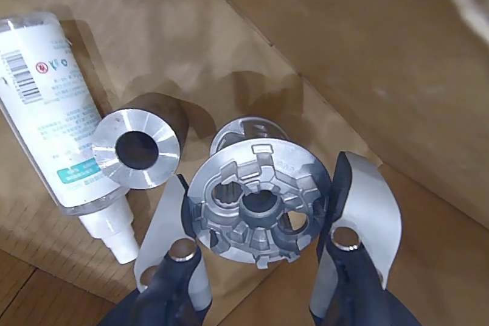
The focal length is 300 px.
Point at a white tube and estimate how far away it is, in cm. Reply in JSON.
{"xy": [44, 98], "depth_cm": 12.8}
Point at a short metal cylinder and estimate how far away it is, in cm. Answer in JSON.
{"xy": [136, 149], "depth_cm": 13.9}
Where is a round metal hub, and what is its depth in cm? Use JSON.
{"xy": [256, 213], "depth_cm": 10.5}
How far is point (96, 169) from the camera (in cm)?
15.0
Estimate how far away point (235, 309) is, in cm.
24.1
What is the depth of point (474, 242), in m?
0.135
